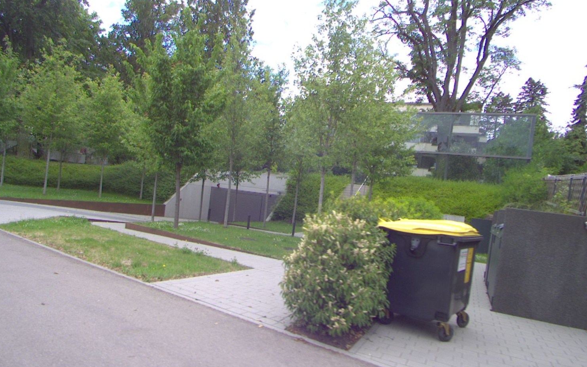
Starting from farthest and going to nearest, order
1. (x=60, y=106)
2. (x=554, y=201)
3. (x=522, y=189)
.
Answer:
(x=60, y=106) → (x=522, y=189) → (x=554, y=201)

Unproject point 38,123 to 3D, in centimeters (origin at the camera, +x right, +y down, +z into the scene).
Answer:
(-1191, -268, 1817)

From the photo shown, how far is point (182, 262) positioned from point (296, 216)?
1373cm

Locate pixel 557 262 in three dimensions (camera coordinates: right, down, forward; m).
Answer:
(4.05, 1.17, 5.98)

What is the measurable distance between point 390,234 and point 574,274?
350cm

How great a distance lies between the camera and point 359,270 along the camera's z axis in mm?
4145

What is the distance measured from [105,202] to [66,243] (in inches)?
527

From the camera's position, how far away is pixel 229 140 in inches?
626

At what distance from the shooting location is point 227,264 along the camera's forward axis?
753 cm

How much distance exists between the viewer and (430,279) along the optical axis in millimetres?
4390

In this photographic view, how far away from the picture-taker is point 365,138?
12442 millimetres

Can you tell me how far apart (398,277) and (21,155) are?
113ft

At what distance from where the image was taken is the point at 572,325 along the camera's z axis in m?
5.80

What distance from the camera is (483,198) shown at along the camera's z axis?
736 inches

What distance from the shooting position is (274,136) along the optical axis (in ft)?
55.4

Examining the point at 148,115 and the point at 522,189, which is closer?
the point at 148,115

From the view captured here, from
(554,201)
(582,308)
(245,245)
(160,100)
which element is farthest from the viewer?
(554,201)

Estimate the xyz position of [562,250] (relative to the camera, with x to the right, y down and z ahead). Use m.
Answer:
(4.10, 0.99, 5.96)

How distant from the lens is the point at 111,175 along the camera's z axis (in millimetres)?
28608

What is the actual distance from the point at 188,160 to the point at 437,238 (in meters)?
8.74

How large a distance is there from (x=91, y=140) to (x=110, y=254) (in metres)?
16.3

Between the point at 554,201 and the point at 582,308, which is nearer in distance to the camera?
the point at 582,308

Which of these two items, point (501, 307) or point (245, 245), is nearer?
point (501, 307)
